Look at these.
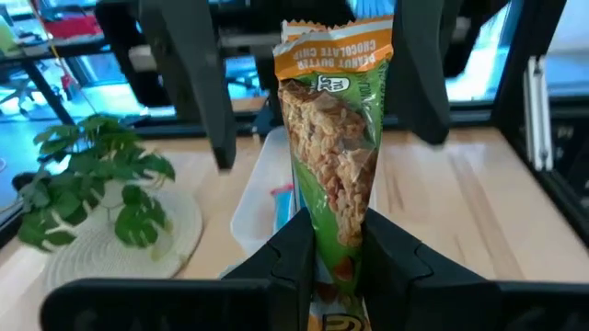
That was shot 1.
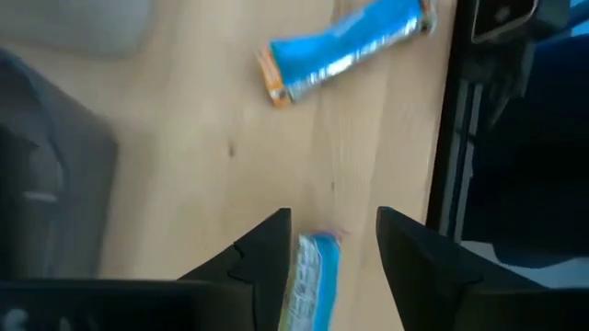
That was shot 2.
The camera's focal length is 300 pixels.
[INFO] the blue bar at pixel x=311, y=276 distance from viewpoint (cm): 17.5
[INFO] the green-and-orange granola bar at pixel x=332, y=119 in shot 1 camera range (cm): 8.1
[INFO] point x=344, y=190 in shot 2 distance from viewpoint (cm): 20.7
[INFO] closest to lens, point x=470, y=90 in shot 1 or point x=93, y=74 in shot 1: point x=470, y=90 in shot 1
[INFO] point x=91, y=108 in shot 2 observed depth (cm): 17.0
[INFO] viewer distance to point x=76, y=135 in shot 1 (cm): 34.7
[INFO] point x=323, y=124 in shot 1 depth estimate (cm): 8.2
